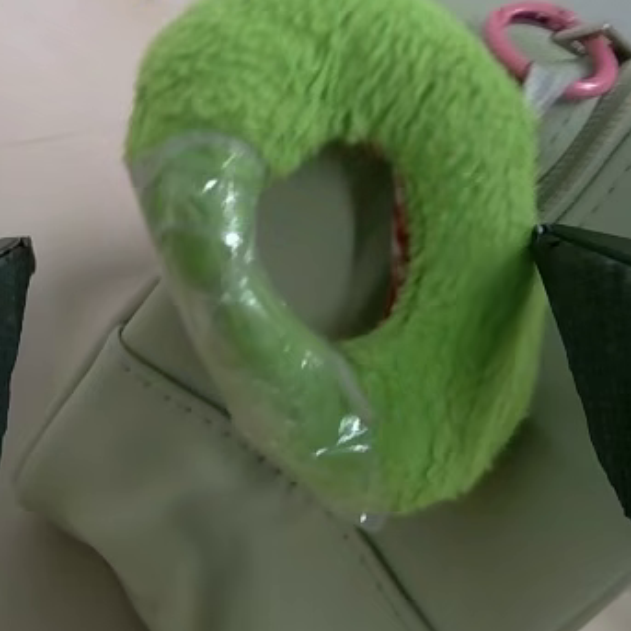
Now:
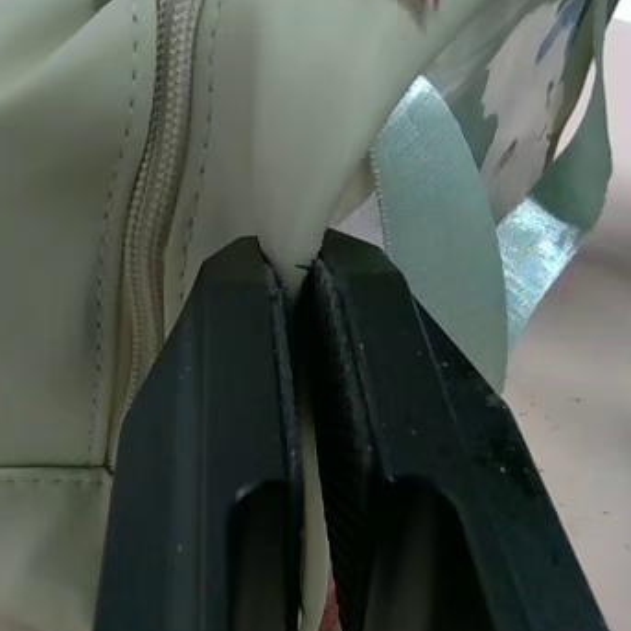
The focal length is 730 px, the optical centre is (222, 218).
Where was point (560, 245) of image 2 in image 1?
hidden
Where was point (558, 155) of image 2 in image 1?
hidden
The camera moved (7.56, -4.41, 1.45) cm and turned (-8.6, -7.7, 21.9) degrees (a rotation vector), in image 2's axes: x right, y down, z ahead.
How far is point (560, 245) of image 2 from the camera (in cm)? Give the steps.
Same point in image 1: hidden, so can't triangulate
Depth by eye: about 23.3 cm
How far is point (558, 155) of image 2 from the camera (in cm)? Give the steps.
Same point in image 1: hidden, so can't triangulate
Depth by eye: about 23.5 cm
